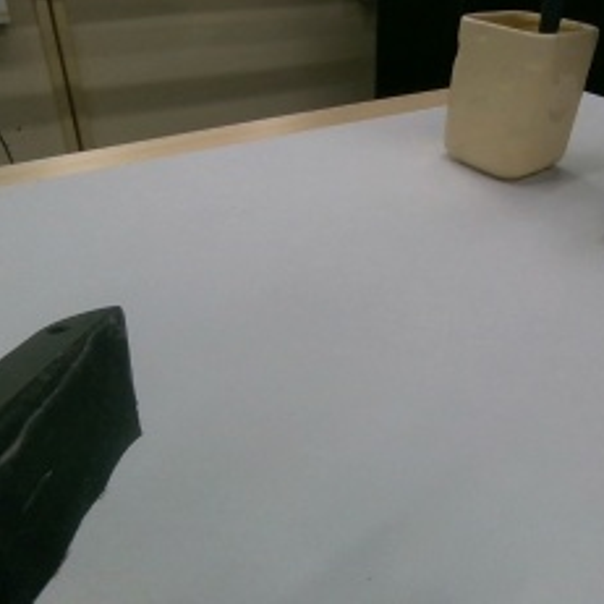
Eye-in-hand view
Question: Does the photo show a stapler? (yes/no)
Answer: no

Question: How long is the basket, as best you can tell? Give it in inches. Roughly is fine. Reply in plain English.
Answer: The camera can't see the basket from here.

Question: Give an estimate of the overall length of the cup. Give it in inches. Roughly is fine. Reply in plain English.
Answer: 5 inches.

